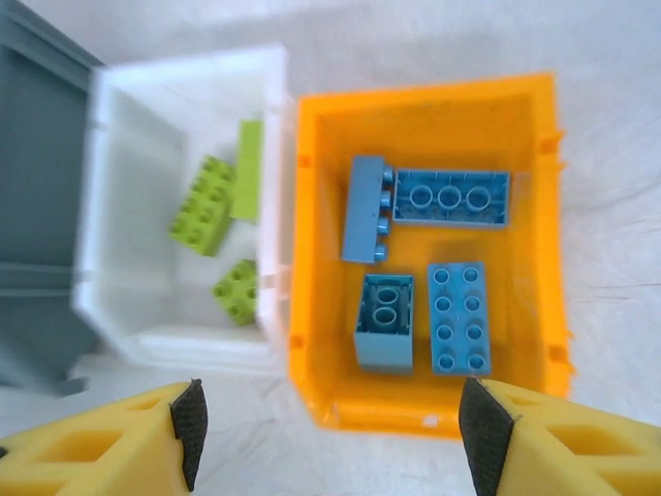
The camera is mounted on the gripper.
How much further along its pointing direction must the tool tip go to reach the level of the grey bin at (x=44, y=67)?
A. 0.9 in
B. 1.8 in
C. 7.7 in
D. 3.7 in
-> C
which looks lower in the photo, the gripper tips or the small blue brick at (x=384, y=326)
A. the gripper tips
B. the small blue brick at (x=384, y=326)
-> A
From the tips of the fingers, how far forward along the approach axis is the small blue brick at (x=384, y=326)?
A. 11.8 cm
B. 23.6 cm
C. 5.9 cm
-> A
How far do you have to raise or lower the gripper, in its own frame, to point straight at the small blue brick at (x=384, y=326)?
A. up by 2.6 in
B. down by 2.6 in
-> B
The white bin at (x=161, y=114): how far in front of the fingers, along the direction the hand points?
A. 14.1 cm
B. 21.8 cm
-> B
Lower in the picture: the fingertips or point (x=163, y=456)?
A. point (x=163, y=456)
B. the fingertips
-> A
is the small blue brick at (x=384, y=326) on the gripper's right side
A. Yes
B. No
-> A
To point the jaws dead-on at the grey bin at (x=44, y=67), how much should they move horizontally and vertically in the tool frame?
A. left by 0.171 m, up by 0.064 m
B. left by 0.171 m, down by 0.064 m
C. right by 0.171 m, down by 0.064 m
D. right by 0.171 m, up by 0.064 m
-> A
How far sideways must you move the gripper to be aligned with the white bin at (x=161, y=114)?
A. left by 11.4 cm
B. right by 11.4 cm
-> A
